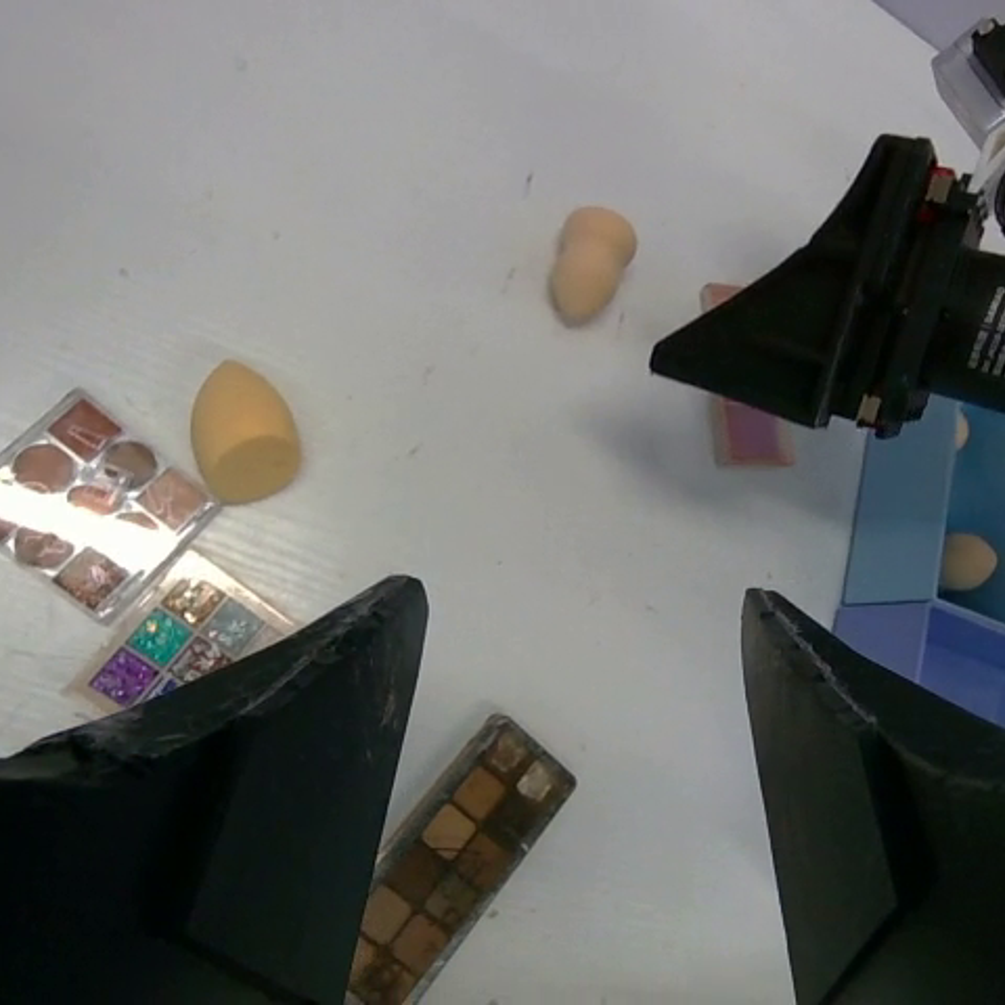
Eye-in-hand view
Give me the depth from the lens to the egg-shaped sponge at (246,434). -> The camera is 318 millimeters from the egg-shaped sponge at (246,434).
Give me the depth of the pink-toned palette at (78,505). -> The camera is 319 millimeters from the pink-toned palette at (78,505).
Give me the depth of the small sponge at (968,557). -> The camera is 455 millimeters from the small sponge at (968,557).
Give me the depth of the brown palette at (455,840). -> The camera is 363 millimeters from the brown palette at (455,840).
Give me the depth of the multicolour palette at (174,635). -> The camera is 328 millimeters from the multicolour palette at (174,635).
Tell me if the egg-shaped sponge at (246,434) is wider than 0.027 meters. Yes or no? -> yes
